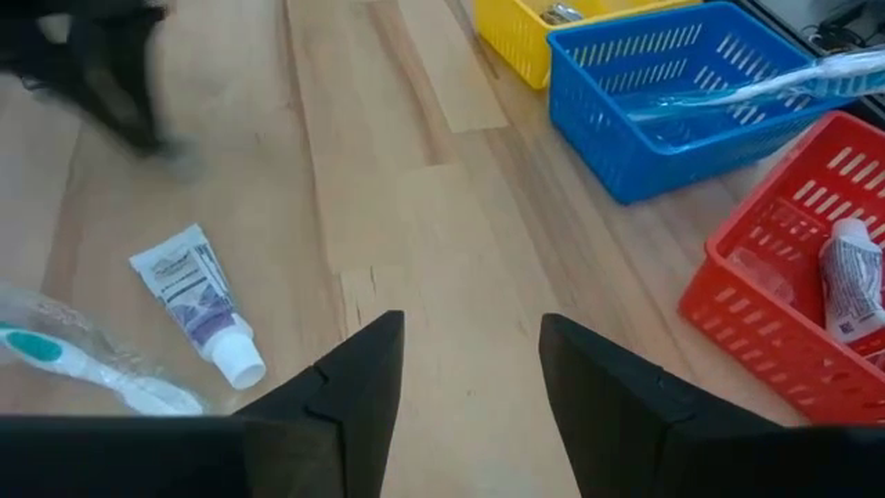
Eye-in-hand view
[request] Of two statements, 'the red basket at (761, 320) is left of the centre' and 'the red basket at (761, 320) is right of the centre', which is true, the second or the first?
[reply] the second
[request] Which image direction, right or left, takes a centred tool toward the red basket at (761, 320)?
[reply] right
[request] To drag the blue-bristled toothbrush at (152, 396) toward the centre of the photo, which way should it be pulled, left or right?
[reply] right
